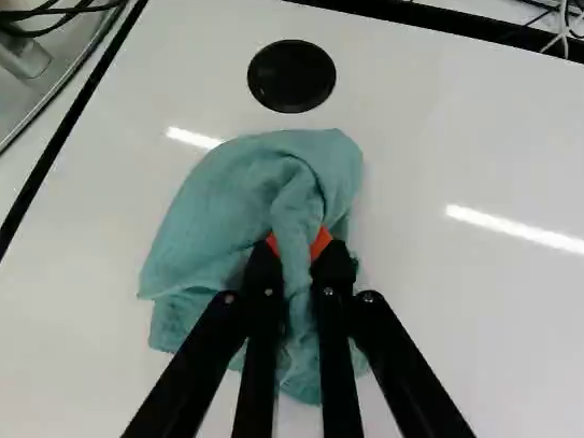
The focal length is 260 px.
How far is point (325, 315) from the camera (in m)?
0.114
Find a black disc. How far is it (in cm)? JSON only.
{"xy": [293, 76], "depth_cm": 25.8}
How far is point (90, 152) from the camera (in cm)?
23.6
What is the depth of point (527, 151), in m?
0.233
